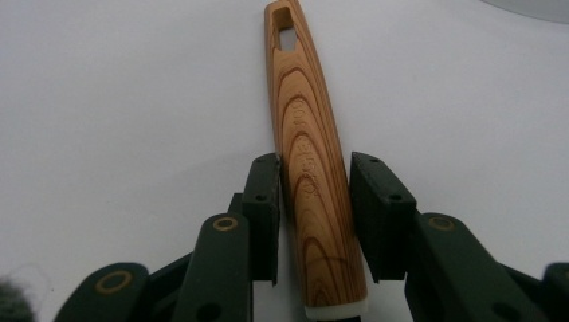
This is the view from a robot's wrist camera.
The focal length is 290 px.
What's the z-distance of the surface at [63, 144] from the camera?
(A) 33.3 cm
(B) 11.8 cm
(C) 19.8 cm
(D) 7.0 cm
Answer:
B
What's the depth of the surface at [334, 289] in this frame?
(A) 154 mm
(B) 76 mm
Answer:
B
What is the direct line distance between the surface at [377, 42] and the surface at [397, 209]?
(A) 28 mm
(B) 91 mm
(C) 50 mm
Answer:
B
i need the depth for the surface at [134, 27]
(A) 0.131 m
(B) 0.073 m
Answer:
A
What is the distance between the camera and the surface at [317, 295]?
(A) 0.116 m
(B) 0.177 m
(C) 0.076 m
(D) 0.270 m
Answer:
C
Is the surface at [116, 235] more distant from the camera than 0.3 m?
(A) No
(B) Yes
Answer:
A
